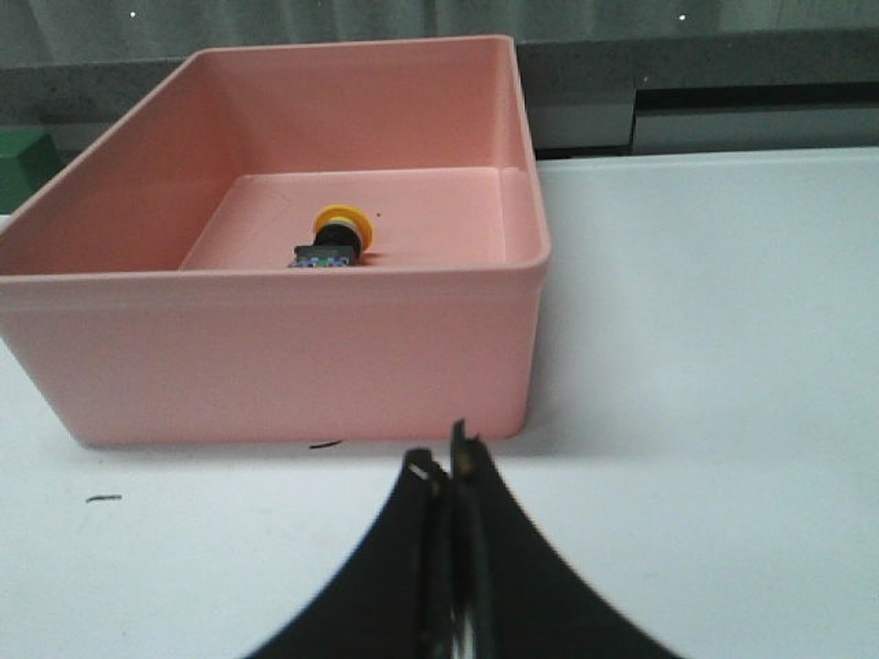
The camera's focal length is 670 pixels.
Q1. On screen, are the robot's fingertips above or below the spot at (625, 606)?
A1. above

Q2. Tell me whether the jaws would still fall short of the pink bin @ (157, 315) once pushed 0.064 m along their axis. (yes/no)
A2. yes

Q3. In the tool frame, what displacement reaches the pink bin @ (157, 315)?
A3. 0.115 m to the left, 0.025 m down, 0.156 m forward

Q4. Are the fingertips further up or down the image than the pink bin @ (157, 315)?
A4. down

